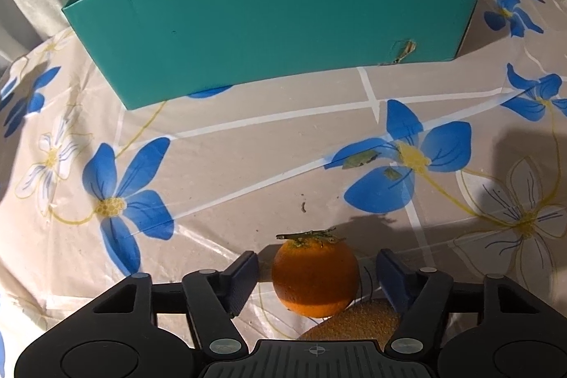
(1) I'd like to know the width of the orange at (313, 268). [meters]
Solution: Around 0.039 metres, I'd say.
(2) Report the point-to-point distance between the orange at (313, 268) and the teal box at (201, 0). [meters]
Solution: They're about 0.159 metres apart.
